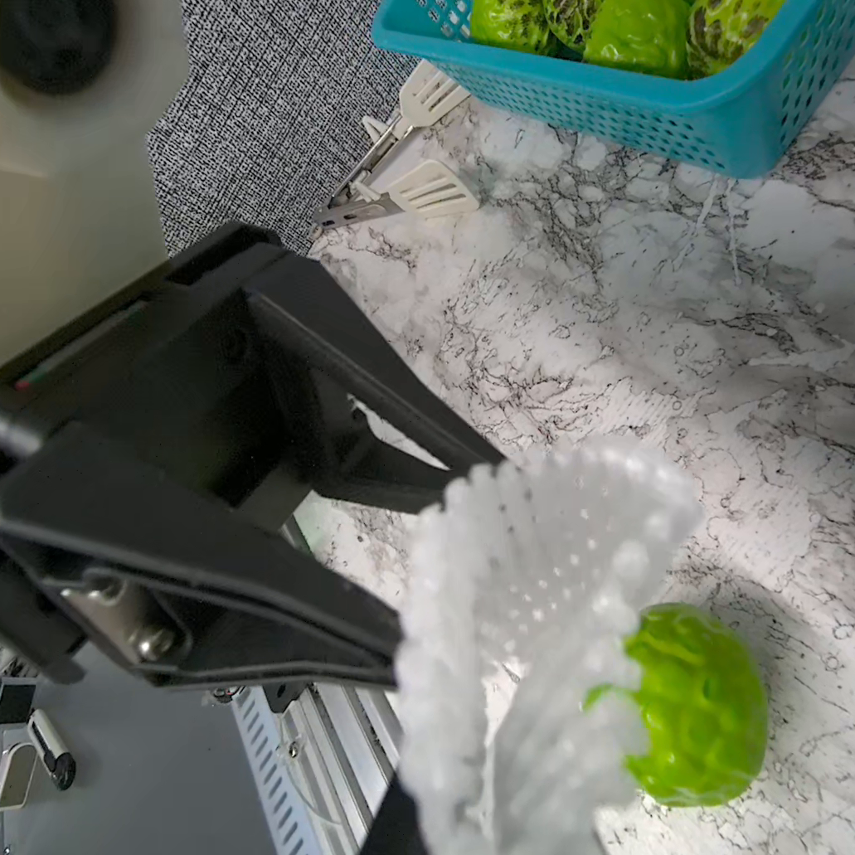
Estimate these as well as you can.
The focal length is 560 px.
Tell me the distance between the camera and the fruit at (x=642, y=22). roughly 13 inches
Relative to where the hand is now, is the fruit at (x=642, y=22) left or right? right
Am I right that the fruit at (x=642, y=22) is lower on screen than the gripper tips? no
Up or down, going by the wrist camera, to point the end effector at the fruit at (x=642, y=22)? up
